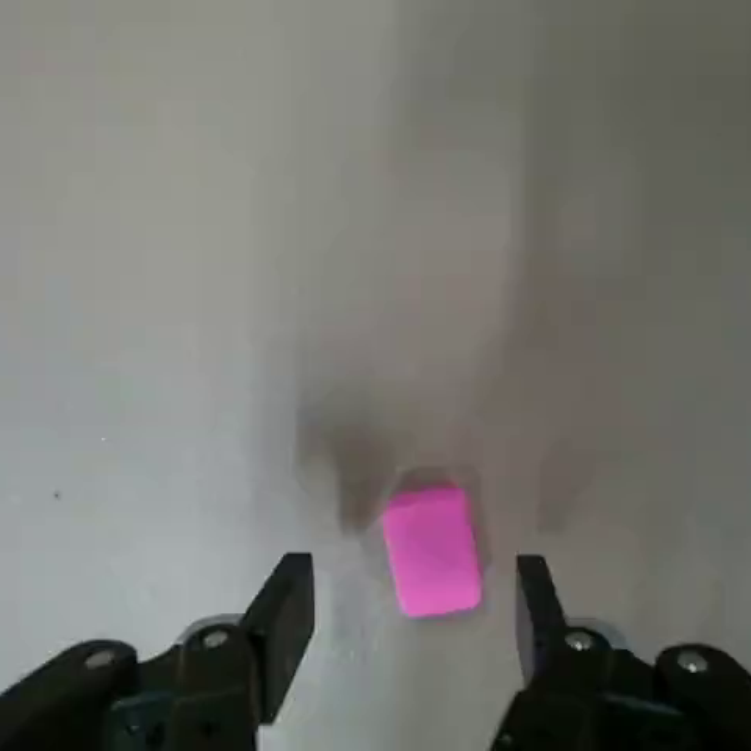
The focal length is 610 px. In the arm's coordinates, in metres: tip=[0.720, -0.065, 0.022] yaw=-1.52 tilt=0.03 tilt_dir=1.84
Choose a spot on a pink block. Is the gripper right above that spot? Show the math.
Pink block: pixel (426, 523)
Where the gripper would land: (420, 562)
Error right in the image ≈ 0.003 m
Error up in the image ≈ 0.012 m
Image right, in the arm's axes = (cos(yaw), sin(yaw)) = (cos(-1.52), sin(-1.52)) = (0.051, -0.999)
Image up, in the arm's axes = (-sin(yaw), cos(yaw)) = (0.999, 0.051)
Move = error right × image right + error up × image up = 0.003 × (0.051, -0.999) + 0.012 × (0.999, 0.051) = (0.012, -0.002) m
New position = tip + move = (0.720, -0.065) + (0.012, -0.002) = (0.732, -0.067) m
Length of the move = √(0.012² + (-0.002)²) = 0.012 m
Lined up (within 0.02 m)? 0.012 < 0.02, so yes
